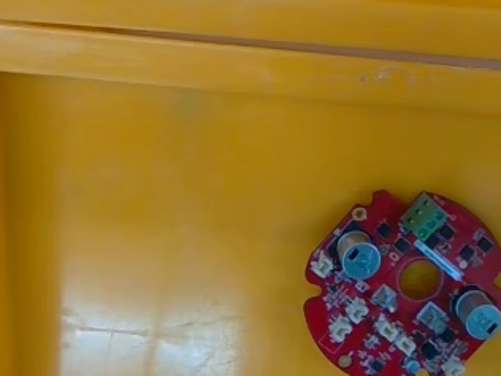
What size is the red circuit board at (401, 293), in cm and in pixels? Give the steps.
Real span ≈ 9.0 cm
Edges: (342, 368), (468, 211)
Span in pixels = √((468 - 342)² + (368 - 211)²) = 201 px
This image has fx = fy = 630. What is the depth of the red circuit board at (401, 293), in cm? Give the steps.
Depth = focal length × real span / span in pixels = 630 × 9.0 / 201 = 28.2 cm
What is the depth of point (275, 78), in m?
0.192
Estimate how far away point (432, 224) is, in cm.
25.6
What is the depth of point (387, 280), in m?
0.273
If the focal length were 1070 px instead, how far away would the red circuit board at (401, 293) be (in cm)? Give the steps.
Depth = focal length × real span / span in pixels = 1070 × 9.0 / 201 = 47.9 cm
